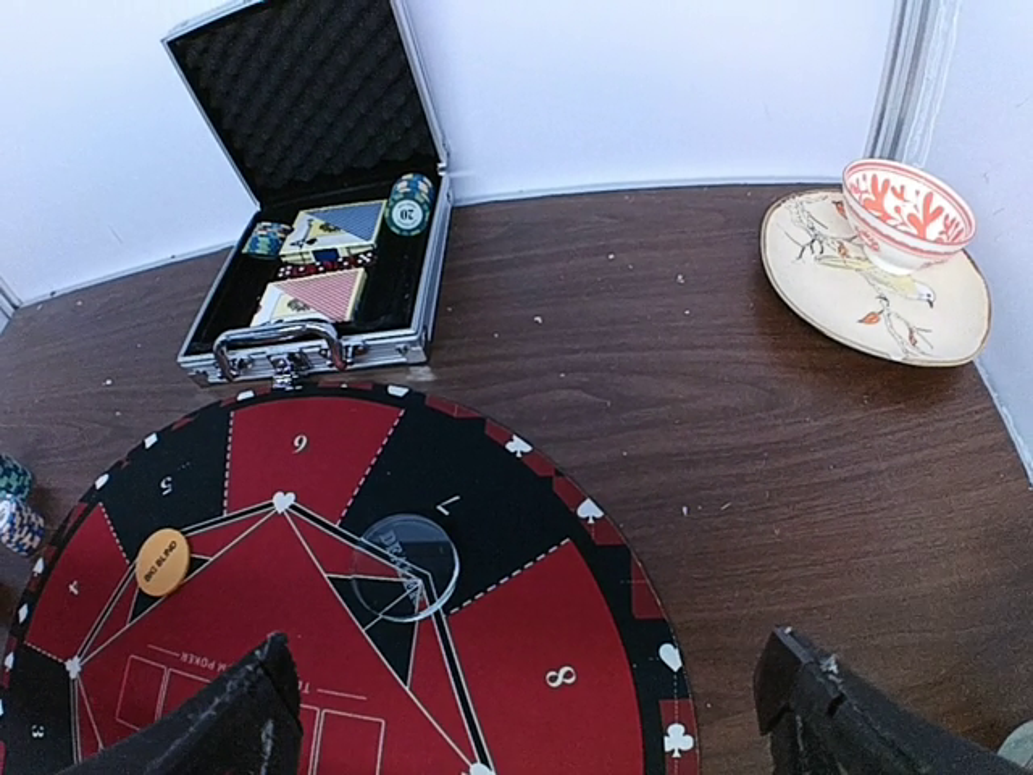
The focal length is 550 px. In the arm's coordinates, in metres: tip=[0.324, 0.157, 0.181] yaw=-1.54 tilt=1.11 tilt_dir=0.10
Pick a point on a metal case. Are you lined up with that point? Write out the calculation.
Metal case: at (281, 351)
Spot straight below the gripper: (585, 726)
Error right in the image ≈ -0.195 m
Error up in the image ≈ 0.234 m
Image right, in the arm's axes = (cos(yaw), sin(yaw)) = (cos(-1.54), sin(-1.54)) = (0.031, -1.000)
Image up, in the arm's axes = (-sin(yaw), cos(yaw)) = (1.000, 0.031)
Move = error right * image right + error up * image up = -0.195 * (0.031, -1.000) + 0.234 * (1.000, 0.031) = (0.228, 0.202) m
Target = tip + move = (0.324, 0.157) + (0.228, 0.202) = (0.552, 0.359) m
Length of the move = sqrt(0.228^2 + 0.202^2) = 0.305 m
Lined up (within 0.02 m)? 0.305 >= 0.02, so no
